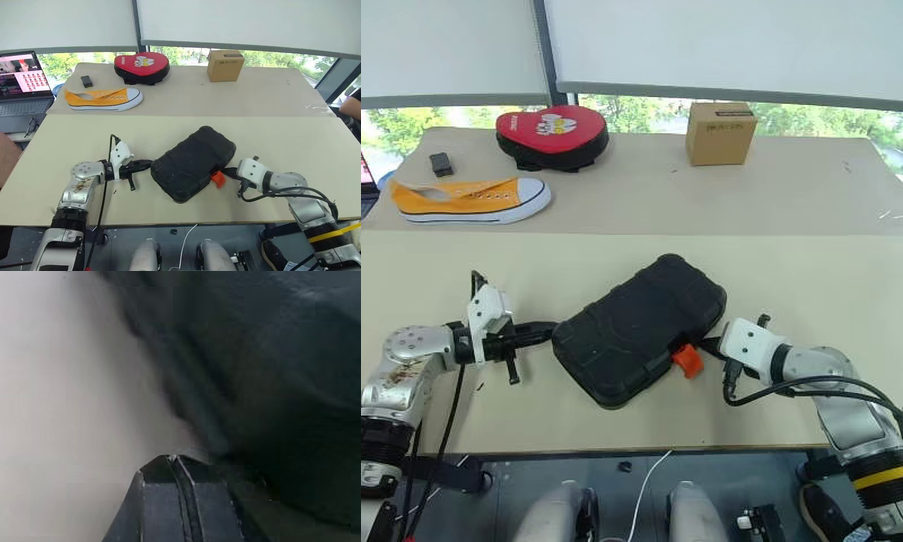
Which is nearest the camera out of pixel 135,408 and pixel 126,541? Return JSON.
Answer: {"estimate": "pixel 126,541"}
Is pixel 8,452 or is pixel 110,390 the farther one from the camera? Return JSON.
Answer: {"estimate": "pixel 110,390"}
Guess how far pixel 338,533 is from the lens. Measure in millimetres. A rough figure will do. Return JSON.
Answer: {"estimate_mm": 82}
